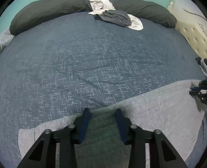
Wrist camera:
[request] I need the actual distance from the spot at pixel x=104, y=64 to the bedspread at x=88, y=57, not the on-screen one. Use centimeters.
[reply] About 4.8 centimeters apart.
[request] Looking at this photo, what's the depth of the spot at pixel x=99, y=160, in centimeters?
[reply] It's roughly 8.3 centimeters from the lens.
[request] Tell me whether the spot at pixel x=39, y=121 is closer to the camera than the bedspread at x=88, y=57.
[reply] Yes
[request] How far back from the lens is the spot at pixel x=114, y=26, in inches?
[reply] Its depth is about 13.2 inches.
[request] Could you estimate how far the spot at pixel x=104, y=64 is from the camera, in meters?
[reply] Approximately 0.196 meters.
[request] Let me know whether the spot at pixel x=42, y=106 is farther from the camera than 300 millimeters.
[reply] No
